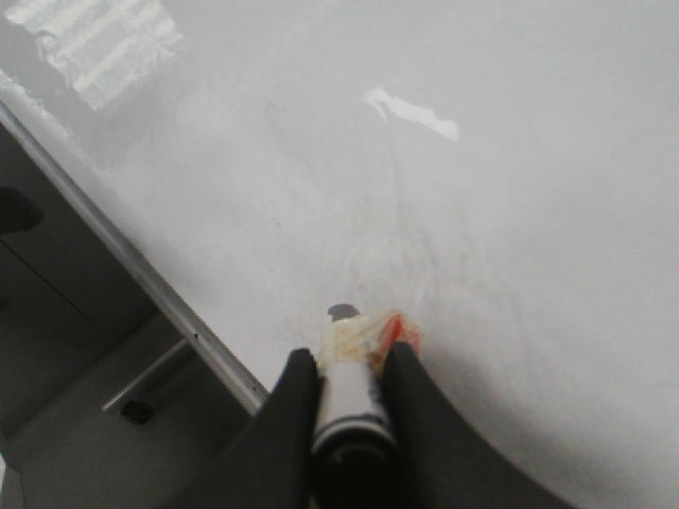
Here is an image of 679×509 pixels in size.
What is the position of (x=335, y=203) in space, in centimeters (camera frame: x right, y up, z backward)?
(-0.4, 2.1, -26.6)

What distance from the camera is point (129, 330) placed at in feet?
4.555

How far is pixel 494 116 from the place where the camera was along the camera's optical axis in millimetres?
209

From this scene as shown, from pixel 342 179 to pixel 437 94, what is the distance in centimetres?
6.5

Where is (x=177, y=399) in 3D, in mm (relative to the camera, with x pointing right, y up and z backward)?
(-421, -395, -1324)

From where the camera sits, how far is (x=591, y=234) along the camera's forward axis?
0.190 metres

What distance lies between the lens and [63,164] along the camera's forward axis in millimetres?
483

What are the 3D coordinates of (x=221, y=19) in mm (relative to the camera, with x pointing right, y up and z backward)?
(-74, 136, -317)

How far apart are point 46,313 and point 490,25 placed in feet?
4.114

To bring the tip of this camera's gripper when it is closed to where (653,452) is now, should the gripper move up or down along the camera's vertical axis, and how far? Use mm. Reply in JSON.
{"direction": "down", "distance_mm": 41}

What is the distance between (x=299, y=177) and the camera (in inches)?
11.09

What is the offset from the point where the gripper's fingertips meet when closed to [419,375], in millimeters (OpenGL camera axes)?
(13, 7, 22)

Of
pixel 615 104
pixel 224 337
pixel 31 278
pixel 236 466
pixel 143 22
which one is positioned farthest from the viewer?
pixel 31 278

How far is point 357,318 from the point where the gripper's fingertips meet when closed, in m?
0.020

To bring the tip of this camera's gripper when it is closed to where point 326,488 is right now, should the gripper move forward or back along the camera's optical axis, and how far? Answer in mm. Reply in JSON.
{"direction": "back", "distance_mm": 37}

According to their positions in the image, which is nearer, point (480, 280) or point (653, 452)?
point (653, 452)

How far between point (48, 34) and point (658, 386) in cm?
54.7

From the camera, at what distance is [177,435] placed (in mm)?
1270

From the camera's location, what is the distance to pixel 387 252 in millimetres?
248

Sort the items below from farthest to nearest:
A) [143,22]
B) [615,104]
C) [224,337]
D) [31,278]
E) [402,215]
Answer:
[31,278] > [143,22] > [224,337] > [402,215] > [615,104]

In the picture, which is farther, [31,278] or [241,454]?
[31,278]

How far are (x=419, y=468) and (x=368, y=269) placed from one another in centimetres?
18.9

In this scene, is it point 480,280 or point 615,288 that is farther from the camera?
point 480,280

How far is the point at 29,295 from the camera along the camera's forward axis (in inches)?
44.67

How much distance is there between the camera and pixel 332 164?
26.6cm

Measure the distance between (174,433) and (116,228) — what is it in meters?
0.997

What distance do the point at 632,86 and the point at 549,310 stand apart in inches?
3.34
